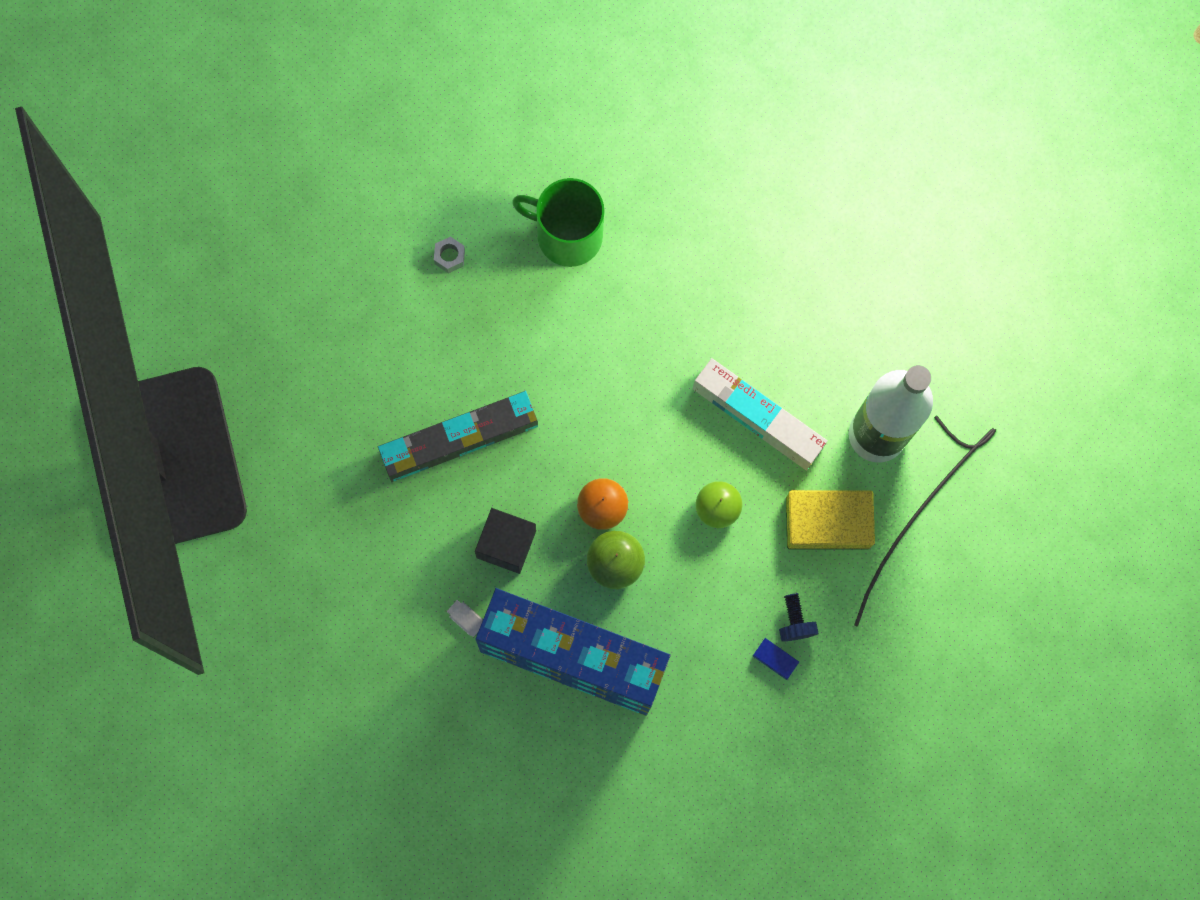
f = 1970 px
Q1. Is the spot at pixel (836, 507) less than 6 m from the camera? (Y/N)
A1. Y.

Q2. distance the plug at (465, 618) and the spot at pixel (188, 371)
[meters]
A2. Approximately 0.48 m.

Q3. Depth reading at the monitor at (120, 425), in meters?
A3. Approximately 2.21 m.

